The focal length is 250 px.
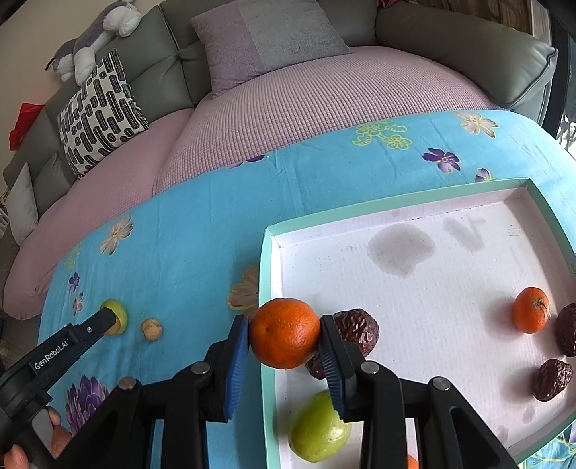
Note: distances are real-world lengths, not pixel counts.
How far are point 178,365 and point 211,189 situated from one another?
8.93 inches

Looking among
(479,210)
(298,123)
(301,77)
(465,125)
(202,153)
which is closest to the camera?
(479,210)

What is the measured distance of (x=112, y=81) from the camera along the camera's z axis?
0.57 m

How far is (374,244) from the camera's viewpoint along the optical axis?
205 millimetres

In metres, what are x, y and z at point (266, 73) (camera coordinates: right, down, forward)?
(-0.055, -0.447, 0.567)

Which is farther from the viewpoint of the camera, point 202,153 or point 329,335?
point 202,153

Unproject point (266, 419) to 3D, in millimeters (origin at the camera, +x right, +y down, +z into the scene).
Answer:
(-13, 117, 123)

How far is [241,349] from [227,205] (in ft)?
0.73

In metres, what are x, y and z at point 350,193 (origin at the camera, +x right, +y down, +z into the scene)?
(0.065, -0.043, 0.247)

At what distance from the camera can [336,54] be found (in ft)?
1.75

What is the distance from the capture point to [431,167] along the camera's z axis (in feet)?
0.78

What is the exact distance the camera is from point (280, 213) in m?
0.26

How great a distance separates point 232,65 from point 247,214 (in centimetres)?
53.7

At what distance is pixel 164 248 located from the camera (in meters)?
0.29

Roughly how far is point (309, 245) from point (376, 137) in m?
0.18

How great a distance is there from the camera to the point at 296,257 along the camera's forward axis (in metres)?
0.22

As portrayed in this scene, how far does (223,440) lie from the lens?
0.14m

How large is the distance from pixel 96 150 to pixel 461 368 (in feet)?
3.40

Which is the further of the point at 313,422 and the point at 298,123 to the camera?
the point at 298,123

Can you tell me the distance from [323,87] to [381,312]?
42.2 centimetres

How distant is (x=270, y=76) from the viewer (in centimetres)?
53.9

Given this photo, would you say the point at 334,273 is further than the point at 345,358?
Yes

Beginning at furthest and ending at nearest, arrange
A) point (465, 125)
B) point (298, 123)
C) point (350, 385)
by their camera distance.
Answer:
point (298, 123)
point (465, 125)
point (350, 385)
